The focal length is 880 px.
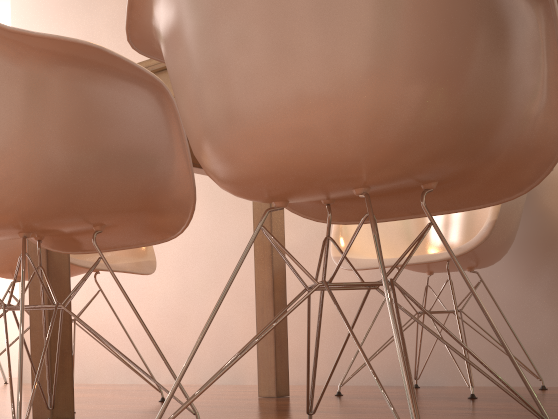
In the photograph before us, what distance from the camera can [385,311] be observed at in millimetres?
3534

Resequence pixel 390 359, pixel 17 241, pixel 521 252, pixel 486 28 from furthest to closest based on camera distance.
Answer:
1. pixel 390 359
2. pixel 521 252
3. pixel 17 241
4. pixel 486 28

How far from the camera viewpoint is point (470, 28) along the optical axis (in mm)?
1318

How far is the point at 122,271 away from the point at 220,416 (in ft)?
2.22

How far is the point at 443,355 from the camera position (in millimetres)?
3369

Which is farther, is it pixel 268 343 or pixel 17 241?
pixel 268 343

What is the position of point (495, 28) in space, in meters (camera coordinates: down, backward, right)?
(-0.25, -1.37, 0.31)

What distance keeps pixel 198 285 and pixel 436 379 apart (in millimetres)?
1262

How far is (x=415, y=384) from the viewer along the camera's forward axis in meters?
3.28

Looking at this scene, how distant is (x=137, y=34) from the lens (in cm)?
156

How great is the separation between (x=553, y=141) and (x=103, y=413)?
1399 millimetres

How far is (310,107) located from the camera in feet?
4.19

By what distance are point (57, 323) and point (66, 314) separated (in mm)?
38

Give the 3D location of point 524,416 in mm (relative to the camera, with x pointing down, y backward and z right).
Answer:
(457, -1958, 542)

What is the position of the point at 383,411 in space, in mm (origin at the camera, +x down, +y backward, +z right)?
(503, -2188, 263)

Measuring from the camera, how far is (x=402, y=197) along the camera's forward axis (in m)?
1.65

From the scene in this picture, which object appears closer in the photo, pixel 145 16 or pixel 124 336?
pixel 145 16

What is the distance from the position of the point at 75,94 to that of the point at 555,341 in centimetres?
212

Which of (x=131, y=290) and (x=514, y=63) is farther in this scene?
(x=131, y=290)

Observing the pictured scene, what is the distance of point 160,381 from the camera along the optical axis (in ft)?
13.8

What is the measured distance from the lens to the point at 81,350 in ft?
14.9

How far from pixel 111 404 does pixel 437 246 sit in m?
1.32

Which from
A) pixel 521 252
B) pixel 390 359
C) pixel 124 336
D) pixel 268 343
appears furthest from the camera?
pixel 124 336
